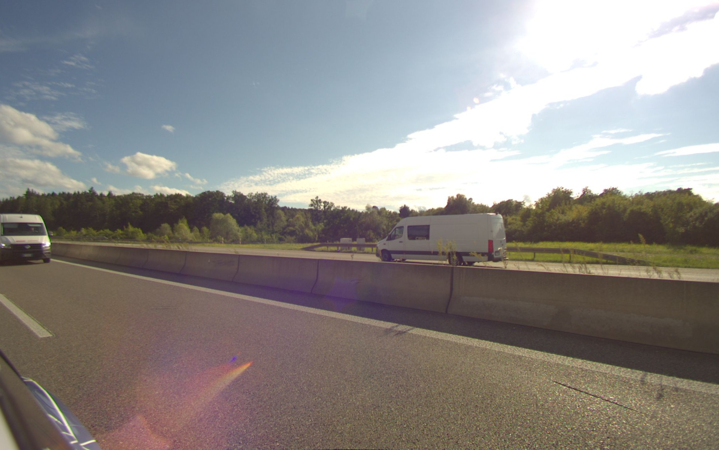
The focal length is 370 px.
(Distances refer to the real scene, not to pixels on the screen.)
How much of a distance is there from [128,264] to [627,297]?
18.2m

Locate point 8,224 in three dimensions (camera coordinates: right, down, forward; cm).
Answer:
(-1865, 6, 2020)

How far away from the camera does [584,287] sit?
17.4 ft

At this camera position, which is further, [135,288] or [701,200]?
[701,200]

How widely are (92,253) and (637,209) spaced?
4869cm

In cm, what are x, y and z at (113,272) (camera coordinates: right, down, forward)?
(-926, 182, 1439)

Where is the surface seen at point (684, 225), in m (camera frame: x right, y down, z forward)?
(28.98, 0.15, 32.77)

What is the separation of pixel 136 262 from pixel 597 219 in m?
48.4

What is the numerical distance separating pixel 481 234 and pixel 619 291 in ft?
42.3

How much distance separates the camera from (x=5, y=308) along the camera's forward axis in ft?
24.6

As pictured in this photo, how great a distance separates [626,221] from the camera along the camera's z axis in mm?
40117

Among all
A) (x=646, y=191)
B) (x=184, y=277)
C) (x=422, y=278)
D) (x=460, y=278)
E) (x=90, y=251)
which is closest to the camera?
(x=460, y=278)

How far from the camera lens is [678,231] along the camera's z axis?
35855mm

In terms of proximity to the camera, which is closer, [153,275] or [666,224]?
[153,275]

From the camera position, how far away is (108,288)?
32.8 ft

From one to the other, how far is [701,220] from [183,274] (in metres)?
40.4

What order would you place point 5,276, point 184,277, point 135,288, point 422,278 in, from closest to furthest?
point 422,278 → point 135,288 → point 184,277 → point 5,276

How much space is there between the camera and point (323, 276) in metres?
8.77

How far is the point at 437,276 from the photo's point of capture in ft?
22.4

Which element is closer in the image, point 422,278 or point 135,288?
point 422,278

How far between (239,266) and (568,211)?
56.8m

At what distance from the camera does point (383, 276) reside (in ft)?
25.0

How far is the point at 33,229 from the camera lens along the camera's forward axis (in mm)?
21407
